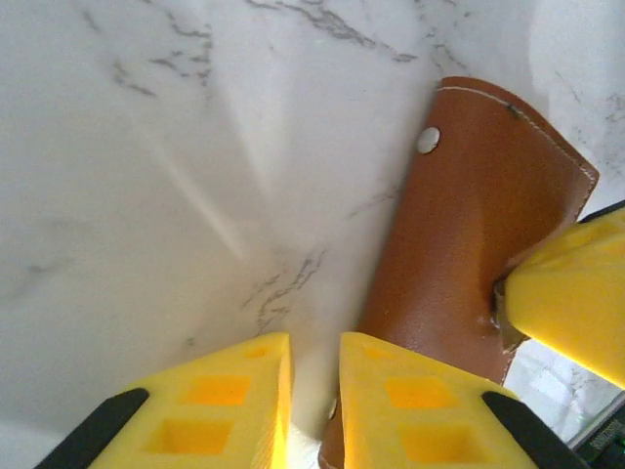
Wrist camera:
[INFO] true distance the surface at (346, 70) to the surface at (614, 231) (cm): 8.4
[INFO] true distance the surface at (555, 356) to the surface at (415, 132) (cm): 16.9
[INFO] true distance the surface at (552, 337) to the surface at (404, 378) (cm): 5.3
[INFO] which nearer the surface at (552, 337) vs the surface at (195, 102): surface at (195, 102)
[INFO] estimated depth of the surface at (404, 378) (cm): 7.0
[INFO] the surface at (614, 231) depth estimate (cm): 10.2
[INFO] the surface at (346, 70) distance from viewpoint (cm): 8.1
